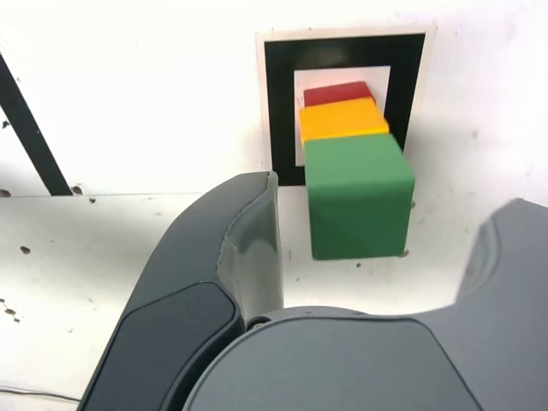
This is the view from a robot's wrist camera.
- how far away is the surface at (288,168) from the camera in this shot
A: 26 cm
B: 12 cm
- A
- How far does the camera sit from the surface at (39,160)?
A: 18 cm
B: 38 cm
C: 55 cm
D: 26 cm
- D
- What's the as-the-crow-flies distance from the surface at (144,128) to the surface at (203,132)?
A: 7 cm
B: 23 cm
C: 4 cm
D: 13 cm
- C
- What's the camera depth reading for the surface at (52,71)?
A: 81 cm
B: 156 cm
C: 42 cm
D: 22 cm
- D
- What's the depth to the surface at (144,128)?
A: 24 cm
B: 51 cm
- A
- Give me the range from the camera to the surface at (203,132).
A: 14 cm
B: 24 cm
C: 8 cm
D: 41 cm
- B
